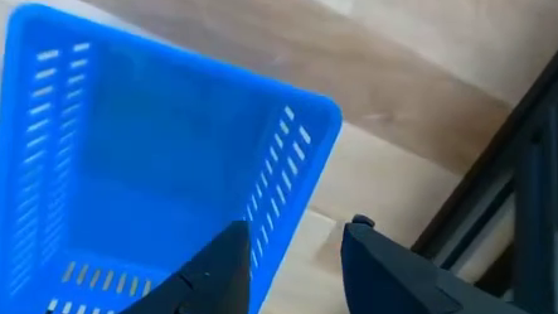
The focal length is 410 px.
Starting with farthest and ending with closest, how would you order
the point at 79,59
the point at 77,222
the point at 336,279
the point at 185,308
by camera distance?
1. the point at 336,279
2. the point at 77,222
3. the point at 79,59
4. the point at 185,308

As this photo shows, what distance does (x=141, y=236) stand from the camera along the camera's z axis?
0.231m

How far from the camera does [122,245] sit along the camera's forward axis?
23.2 centimetres

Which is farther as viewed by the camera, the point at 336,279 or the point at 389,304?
the point at 336,279

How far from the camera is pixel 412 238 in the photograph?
0.254 m

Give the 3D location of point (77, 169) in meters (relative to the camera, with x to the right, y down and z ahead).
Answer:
(-0.106, 0.007, 0.209)

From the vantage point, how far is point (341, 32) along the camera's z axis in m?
0.197

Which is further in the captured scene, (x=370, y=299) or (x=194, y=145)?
(x=194, y=145)

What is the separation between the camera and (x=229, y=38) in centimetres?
19.3

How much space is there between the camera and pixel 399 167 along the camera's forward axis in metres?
0.232

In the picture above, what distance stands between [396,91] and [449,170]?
60mm

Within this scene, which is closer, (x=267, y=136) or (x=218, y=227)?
(x=267, y=136)

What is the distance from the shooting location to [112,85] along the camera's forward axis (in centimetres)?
19.4

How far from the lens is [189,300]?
0.202 ft

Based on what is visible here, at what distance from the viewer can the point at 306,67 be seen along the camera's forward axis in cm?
20.2

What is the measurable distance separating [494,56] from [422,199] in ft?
0.282

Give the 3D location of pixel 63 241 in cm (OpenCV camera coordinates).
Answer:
(-12.2, 4.8, 22.3)

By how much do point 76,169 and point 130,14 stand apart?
0.085 metres

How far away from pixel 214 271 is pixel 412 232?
0.204 metres

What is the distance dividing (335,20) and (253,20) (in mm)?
39

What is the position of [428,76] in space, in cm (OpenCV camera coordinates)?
(7.6, -4.1, 21.1)

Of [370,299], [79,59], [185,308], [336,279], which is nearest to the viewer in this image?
[185,308]

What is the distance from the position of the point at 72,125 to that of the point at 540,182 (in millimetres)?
220
